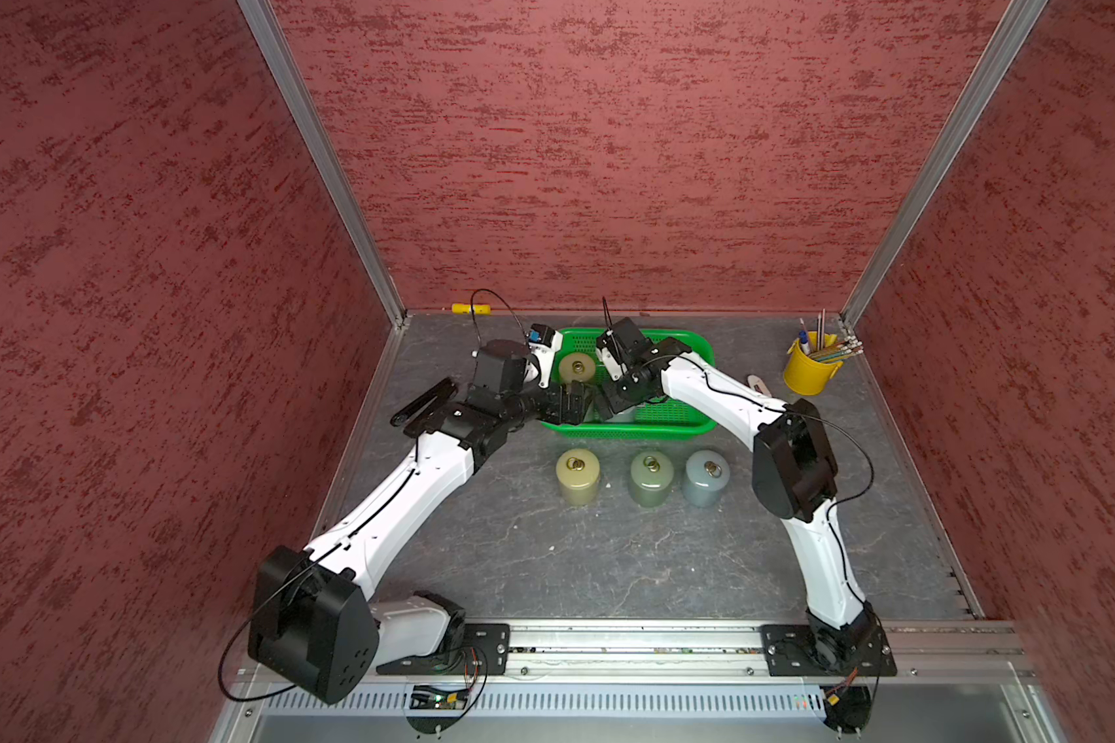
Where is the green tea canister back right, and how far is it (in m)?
(652, 472), 0.860 m
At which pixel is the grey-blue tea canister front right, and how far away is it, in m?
(707, 474), 0.855 m
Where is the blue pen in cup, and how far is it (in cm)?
(803, 338), 102.9 cm
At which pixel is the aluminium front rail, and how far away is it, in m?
(638, 654), 0.768 m
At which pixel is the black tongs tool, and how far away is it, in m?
(424, 405), 1.026 m
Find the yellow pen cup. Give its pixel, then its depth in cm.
(807, 376), 103.8 cm
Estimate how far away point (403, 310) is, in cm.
126.4
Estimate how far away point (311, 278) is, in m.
0.91
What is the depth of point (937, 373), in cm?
95.6
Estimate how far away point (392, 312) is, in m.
1.24
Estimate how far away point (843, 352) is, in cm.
94.8
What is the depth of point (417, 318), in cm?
123.5
